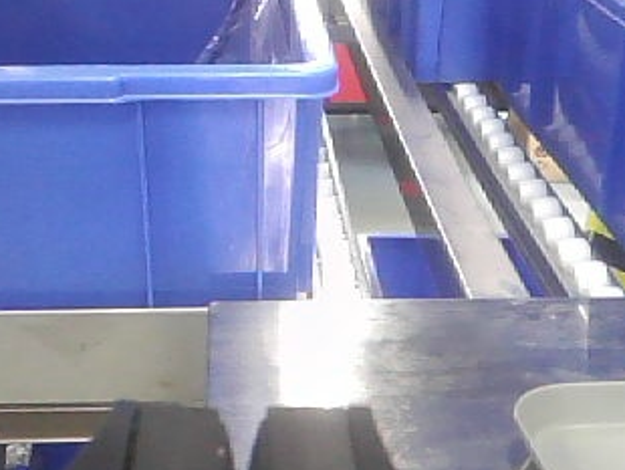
Input: What's the distance from my viewpoint to the point at [77, 220]?
Output: I'd estimate 0.557 m.
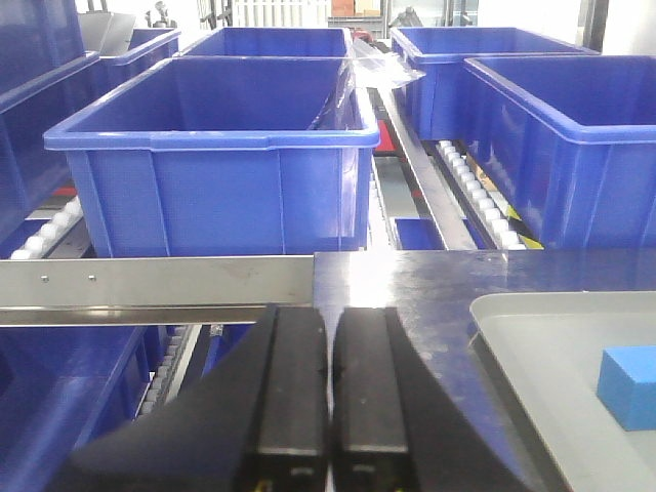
Input: What's the distance from my viewpoint to the tray @ [513, 328]?
Output: I'd estimate 0.402 m.
